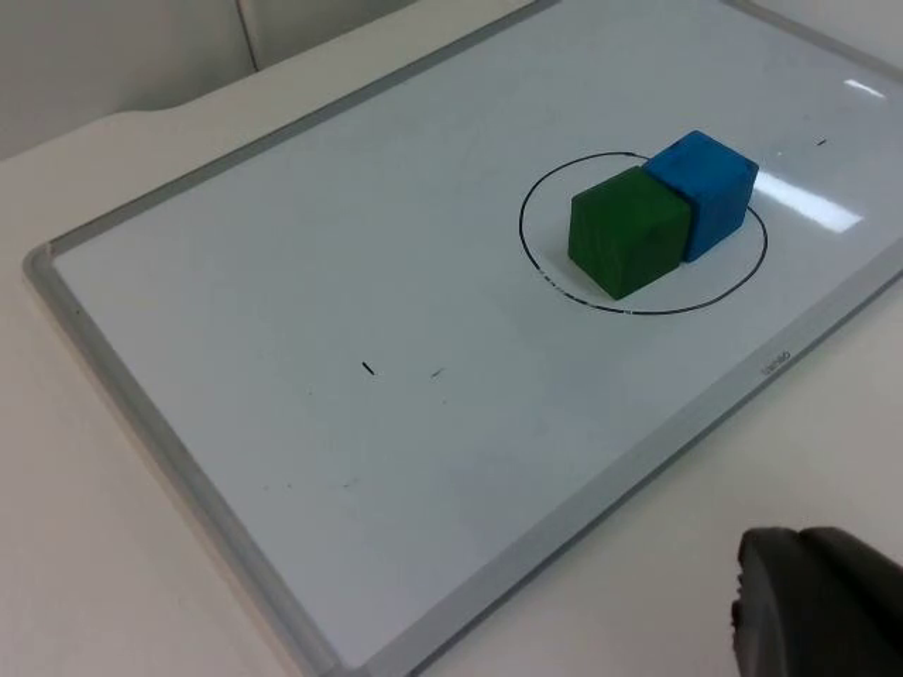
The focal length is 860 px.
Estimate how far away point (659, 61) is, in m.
0.69
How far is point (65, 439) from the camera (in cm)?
48.7
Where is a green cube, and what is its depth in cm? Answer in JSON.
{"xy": [631, 224], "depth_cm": 49.3}
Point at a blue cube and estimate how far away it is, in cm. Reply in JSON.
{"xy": [710, 175], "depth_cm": 51.4}
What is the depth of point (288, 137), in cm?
65.9
